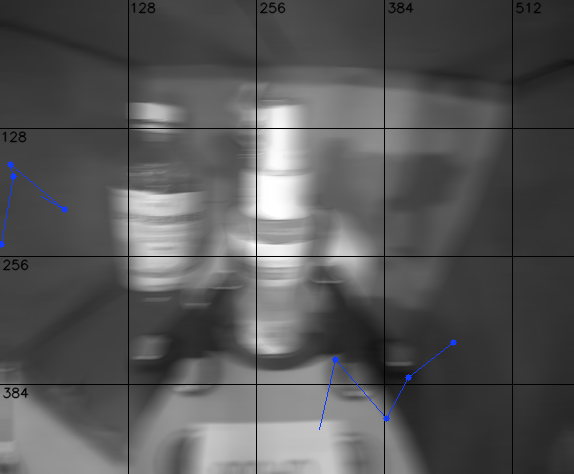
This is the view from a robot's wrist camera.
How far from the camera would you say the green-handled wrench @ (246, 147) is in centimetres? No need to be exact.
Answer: 18
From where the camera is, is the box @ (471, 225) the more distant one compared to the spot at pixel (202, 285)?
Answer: yes
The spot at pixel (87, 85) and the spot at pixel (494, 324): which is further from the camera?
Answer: spot at pixel (87, 85)
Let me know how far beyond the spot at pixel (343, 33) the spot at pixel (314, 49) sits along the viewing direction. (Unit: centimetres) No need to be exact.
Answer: 2
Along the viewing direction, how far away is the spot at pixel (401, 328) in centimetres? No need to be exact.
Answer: 19
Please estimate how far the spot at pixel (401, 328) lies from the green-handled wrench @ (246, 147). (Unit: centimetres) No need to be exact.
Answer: 21
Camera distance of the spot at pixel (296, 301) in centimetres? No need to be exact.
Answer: 11
